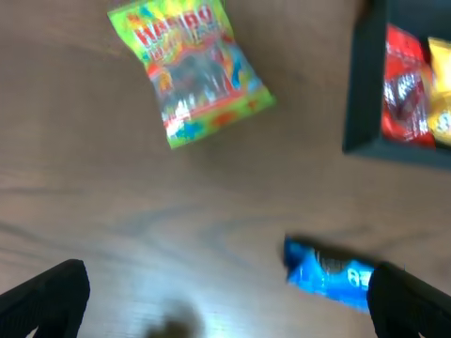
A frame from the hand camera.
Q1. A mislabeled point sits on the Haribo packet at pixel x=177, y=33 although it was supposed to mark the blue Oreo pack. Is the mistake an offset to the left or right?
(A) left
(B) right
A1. A

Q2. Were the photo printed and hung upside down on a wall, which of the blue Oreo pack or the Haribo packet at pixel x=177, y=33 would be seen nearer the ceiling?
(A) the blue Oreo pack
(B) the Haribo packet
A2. A

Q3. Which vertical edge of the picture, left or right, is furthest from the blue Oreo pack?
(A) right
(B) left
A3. B

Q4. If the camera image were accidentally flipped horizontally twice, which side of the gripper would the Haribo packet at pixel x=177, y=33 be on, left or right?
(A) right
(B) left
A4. B

